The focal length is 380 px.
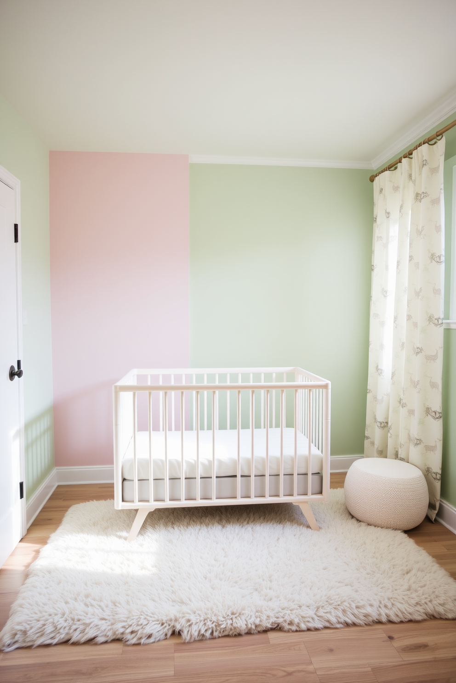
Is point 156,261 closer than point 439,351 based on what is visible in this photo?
No

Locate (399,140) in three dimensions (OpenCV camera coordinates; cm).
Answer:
(119, -140, 267)

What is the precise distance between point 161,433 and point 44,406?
2.91 feet

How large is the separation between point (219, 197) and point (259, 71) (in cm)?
110

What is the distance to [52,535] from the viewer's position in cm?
214

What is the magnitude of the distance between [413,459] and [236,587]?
4.45 feet

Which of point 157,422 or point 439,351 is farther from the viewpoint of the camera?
point 157,422

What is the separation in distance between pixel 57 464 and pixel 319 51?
3.08m

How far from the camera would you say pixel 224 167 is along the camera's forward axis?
2.98 metres

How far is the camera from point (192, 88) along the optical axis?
2.07 meters

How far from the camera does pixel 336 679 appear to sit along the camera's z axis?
1307 millimetres

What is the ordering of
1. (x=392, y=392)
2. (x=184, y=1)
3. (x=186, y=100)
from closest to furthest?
(x=184, y=1), (x=186, y=100), (x=392, y=392)

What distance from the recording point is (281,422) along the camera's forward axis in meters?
2.17

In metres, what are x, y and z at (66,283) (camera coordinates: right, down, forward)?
(-1.20, -0.43, 2.86)

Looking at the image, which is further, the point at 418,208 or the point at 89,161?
the point at 89,161

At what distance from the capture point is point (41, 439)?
103 inches

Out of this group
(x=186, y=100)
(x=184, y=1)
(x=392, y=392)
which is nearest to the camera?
(x=184, y=1)

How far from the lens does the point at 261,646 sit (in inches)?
56.6

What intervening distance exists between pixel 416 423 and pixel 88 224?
264 cm

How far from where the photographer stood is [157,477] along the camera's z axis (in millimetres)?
2121

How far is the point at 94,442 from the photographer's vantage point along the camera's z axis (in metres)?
2.93

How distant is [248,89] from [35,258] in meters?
1.68

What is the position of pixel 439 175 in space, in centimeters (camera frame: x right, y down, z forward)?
(124, -98, 225)
